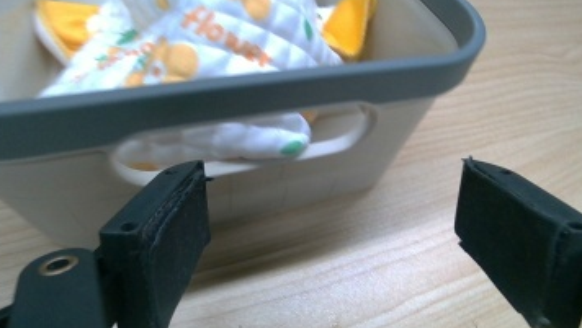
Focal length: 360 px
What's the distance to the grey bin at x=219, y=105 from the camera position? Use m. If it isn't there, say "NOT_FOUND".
About 0.095 m
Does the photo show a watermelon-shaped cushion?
No
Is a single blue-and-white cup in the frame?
No
